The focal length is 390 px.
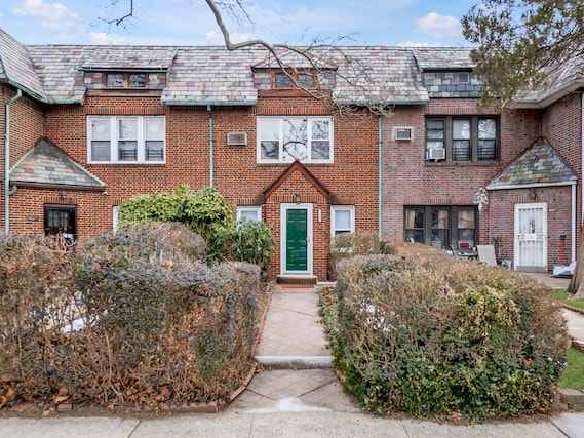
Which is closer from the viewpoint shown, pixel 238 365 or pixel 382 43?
pixel 238 365

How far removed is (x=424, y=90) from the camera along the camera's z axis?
13086mm

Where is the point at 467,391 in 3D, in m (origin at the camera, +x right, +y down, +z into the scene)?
(1.71, 1.67, 3.77)

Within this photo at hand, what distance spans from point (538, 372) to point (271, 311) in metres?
5.05

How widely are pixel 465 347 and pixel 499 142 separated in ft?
38.2

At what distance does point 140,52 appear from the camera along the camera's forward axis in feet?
47.5

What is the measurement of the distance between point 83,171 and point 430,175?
11452 millimetres

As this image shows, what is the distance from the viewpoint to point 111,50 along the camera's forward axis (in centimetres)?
1459

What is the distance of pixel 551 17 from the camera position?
7153 mm

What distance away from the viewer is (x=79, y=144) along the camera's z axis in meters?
13.2

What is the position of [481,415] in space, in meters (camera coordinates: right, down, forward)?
(1.82, 1.88, 3.71)

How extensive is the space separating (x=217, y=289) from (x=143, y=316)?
2.47 feet

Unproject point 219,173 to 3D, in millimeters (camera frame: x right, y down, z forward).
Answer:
(-2419, -1506, 13220)

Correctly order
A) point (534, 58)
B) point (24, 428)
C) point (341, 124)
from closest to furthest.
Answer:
point (24, 428), point (534, 58), point (341, 124)

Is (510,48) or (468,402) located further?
(510,48)

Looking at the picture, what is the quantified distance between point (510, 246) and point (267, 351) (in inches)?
421

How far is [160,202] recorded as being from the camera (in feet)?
30.3

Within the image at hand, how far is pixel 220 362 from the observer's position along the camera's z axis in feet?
13.0

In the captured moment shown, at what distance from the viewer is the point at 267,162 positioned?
1326 centimetres

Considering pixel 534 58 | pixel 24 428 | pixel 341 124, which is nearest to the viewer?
pixel 24 428

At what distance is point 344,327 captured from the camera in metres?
4.28

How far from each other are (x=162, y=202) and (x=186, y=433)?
644 centimetres

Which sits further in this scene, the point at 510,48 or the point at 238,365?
the point at 510,48
